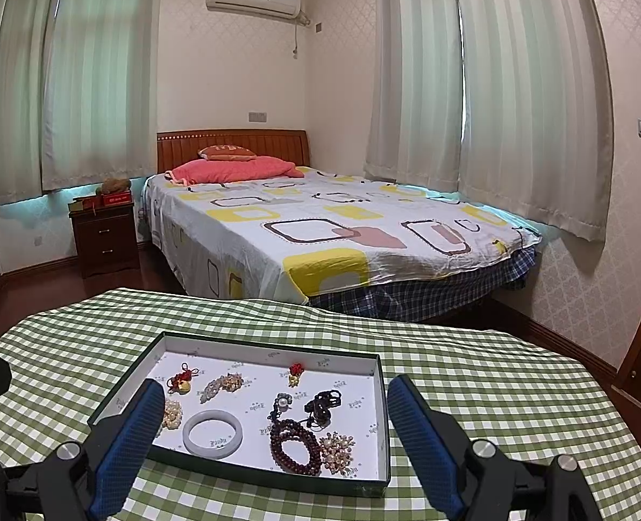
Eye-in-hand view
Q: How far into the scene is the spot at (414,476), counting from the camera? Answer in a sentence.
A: Measured from the camera, the spot at (414,476) is 11.5 inches away.
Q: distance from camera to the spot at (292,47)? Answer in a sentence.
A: The estimated depth of the spot at (292,47) from the camera is 104.5 inches.
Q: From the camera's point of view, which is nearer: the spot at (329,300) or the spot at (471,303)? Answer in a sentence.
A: Weighing the spot at (329,300) against the spot at (471,303) for camera distance, the nearer is the spot at (329,300).
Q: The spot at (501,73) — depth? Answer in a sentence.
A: The picture puts the spot at (501,73) at a depth of 53.1 inches.
